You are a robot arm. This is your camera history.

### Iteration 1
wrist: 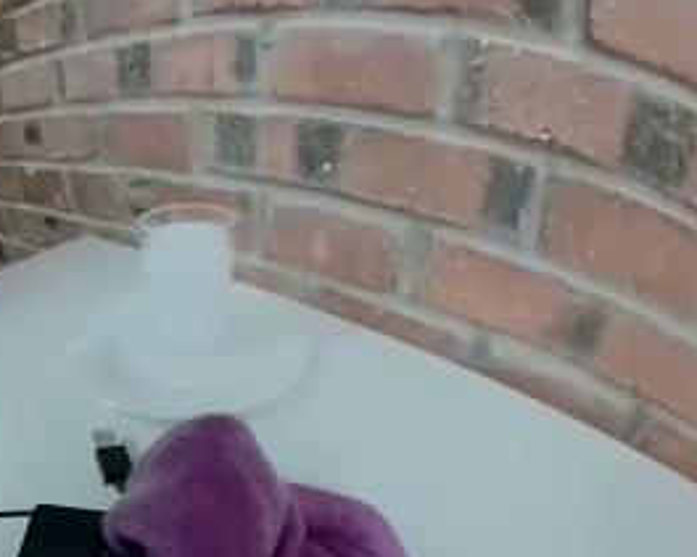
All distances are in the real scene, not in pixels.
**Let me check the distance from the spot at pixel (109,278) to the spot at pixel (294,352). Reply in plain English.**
They're about 18.9 cm apart.

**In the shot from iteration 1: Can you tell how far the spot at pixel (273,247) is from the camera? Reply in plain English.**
I'd estimate 32.2 cm.


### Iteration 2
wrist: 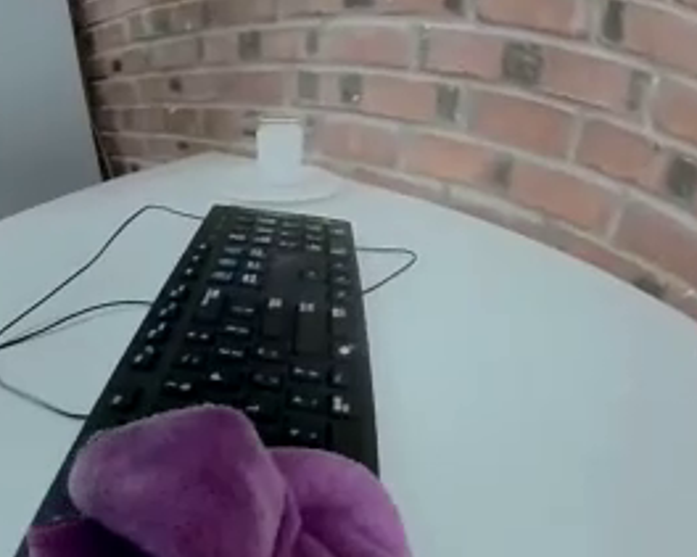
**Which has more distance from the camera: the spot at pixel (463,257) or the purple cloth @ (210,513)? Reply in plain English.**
The spot at pixel (463,257) sits farther back.

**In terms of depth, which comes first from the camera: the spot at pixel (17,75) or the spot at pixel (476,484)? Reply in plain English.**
The spot at pixel (476,484) is closest.

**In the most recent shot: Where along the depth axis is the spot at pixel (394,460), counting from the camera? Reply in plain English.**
17.7 cm, roughly.

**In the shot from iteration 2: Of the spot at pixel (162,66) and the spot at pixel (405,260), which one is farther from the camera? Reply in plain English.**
The spot at pixel (162,66) is the farther one.

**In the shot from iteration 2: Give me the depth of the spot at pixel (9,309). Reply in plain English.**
Depth: 23.5 cm.

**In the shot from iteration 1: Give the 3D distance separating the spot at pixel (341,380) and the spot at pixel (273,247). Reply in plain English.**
approx 13.2 cm

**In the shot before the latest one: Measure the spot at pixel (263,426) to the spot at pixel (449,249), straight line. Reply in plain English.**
It's about 16.5 cm.

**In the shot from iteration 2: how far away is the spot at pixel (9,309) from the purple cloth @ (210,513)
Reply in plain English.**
Straight line: 27.7 cm.

